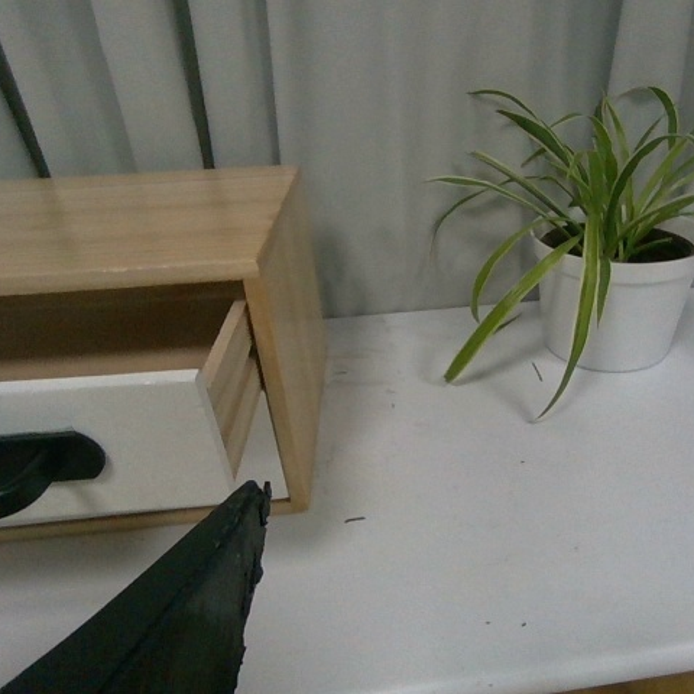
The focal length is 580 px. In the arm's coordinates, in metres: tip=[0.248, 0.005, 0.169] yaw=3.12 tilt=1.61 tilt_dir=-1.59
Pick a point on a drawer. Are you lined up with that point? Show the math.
Drawer: pixel (112, 434)
Spot straight below the gripper: below the image
Error right in the image ≈ -0.159 m
Error up in the image ≈ 0.139 m
Image right, in the arm's axes = (cos(yaw), sin(yaw)) = (cos(3.12), sin(3.12)) = (-1.000, 0.022)
Image up, in the arm's axes = (-sin(yaw), cos(yaw)) = (-0.022, -1.000)
Move = error right × image right + error up × image up = -0.159 × (-1.000, 0.022) + 0.139 × (-0.022, -1.000) = (0.156, -0.142) m
Goal = tip + move = (0.248, 0.005) + (0.156, -0.142) = (0.404, -0.137) m
Length of the move = √(0.156² + (-0.142)²) = 0.211 m
Lined up (within 0.02 m)? 0.211 ≥ 0.02, so no
